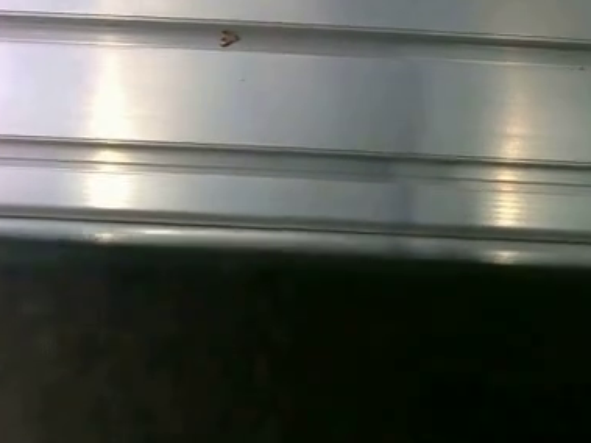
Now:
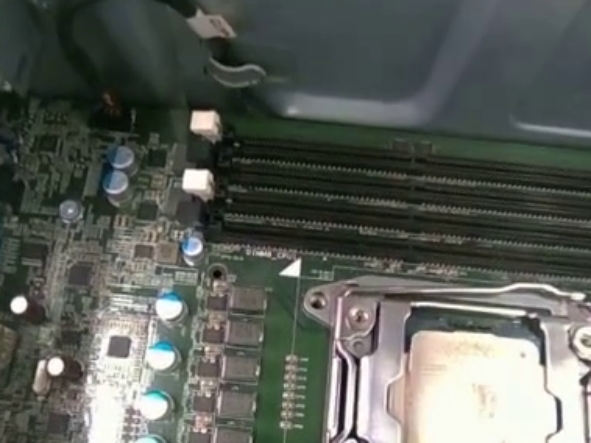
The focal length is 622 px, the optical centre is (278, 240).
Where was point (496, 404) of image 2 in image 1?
out of view
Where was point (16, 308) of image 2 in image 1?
out of view
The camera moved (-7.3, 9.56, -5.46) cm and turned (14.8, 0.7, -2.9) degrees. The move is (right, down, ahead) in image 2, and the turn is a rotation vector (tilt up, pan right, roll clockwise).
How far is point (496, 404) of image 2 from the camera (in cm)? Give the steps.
Same point in image 1: out of view, so can't triangulate
Estimated depth ≈ 17.7 cm
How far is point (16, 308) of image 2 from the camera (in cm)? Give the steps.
Same point in image 1: out of view, so can't triangulate
Estimated depth ≈ 17.8 cm
